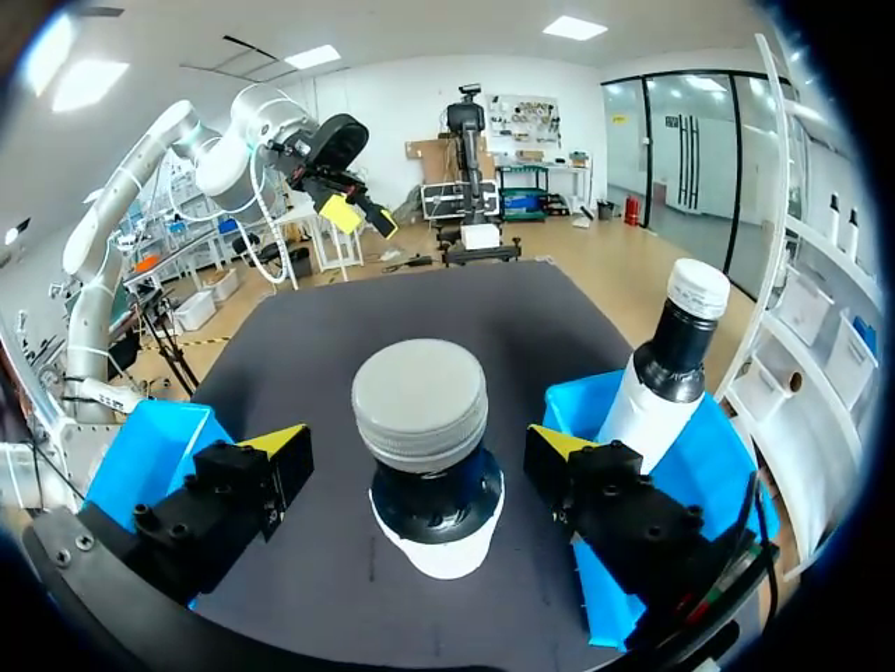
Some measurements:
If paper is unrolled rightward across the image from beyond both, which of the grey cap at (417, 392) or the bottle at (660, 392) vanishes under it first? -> the grey cap
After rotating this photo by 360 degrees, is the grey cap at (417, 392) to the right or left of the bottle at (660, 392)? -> left
